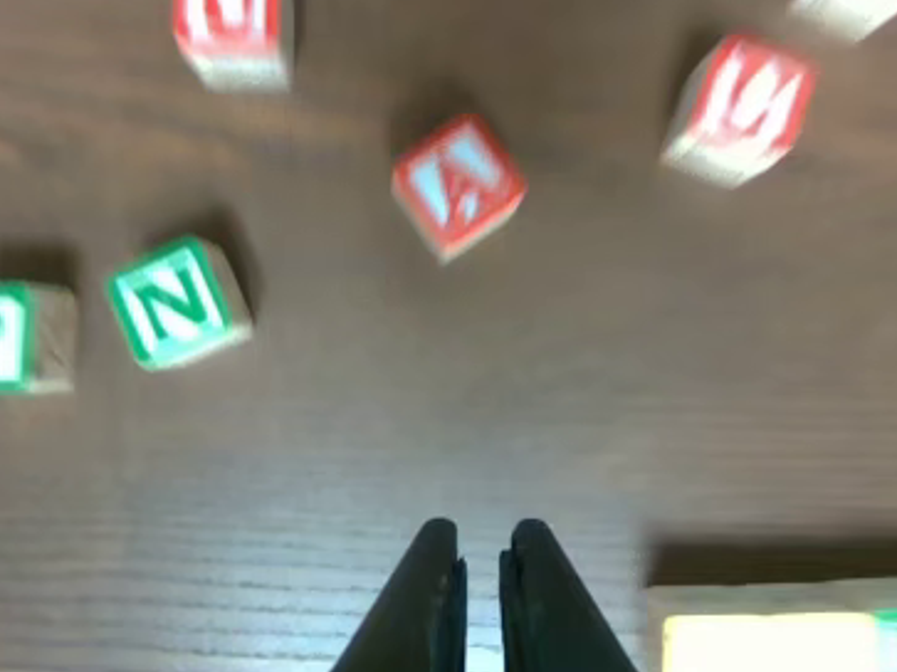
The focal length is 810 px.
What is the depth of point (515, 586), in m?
0.079
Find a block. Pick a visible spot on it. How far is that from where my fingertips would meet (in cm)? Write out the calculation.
Where the fingertips would meet: at (465, 568), depth ~ 9.5 cm
Block: at (176, 295), depth ~ 23.1 cm
Ahead = object depth - fingertip depth = 23.1 - 9.5 = 13.6 cm
Right of the fingertips ~ -8.4 cm
Down from the fingertips ~ -3.0 cm
Distance = sqrt(ahead**2 + right**2 + down**2) = sqrt(13.6**2 + (-8.4)**2 + (-3.0)**2) = 16.3 cm
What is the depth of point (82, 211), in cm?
26.3
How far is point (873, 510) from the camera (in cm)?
26.8
